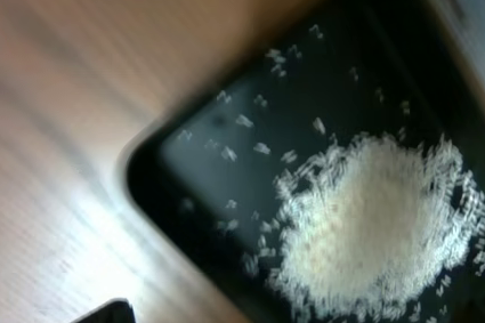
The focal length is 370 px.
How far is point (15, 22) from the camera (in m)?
0.203
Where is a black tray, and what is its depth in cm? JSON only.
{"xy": [347, 67], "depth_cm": 23.8}
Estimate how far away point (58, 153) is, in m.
0.223
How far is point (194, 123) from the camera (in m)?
0.230
